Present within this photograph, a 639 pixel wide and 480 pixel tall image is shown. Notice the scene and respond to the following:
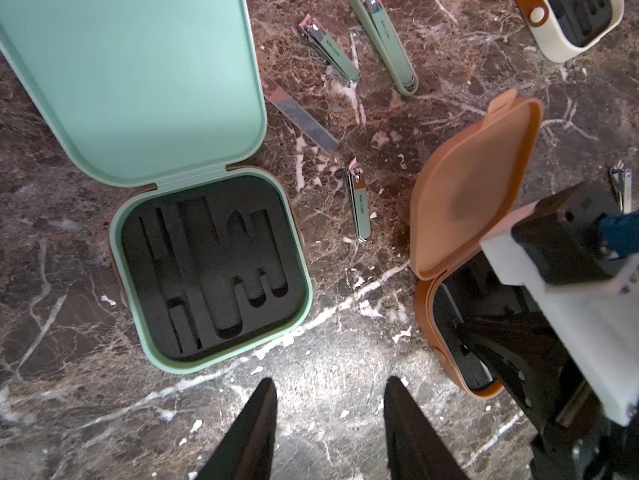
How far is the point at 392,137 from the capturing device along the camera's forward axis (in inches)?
9.10

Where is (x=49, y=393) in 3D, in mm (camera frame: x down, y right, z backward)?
(86, -161, -174)

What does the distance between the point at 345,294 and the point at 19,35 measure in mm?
216

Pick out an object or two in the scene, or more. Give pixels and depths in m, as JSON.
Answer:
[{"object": "file", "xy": [301, 116], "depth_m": 0.212}, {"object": "mint green case", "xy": [130, 77], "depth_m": 0.144}]

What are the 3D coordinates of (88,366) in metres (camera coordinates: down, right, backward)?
(0.073, -0.143, -0.179)

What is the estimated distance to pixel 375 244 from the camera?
22.6cm

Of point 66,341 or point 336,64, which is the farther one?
point 336,64

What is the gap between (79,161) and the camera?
0.495 ft

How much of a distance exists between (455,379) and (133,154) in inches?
10.80

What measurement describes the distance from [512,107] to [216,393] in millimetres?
244

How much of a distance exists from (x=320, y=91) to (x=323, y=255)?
120mm

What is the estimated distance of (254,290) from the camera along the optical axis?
0.20 meters

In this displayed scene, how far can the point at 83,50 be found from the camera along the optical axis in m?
0.13

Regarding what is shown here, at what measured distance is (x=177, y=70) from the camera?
0.15 m

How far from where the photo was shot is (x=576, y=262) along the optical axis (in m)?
0.11

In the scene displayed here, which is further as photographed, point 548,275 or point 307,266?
point 307,266

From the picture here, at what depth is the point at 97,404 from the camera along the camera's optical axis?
180mm

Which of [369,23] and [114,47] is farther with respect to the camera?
[369,23]
